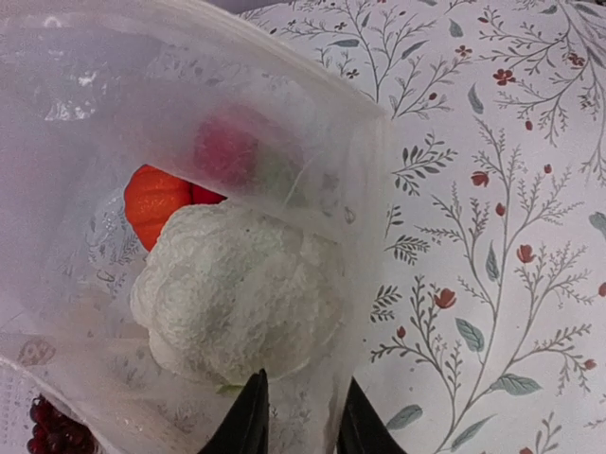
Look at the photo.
point [148, 392] depth from viewpoint = 23.2 cm.
range to point [497, 128] = 19.2 cm.
range to point [525, 372] = 13.4 cm.
camera depth of point [527, 184] = 17.0 cm.
point [322, 406] range from camera = 17.4 cm.
